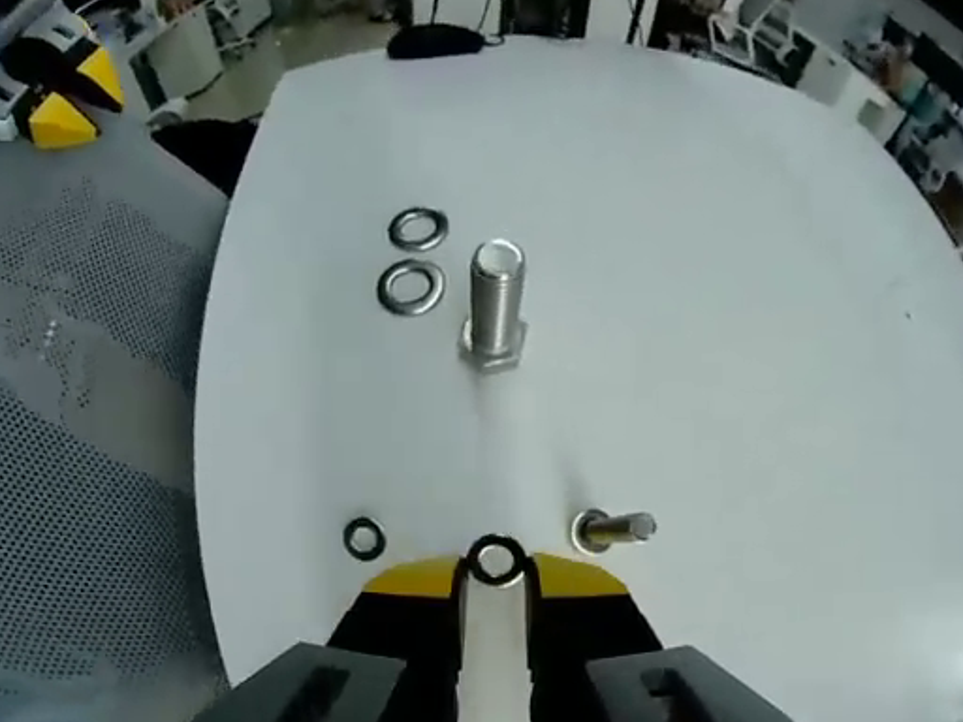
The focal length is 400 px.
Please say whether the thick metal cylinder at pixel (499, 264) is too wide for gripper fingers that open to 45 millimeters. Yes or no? No.
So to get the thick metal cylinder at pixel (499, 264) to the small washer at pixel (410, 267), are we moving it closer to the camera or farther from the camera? Farther.
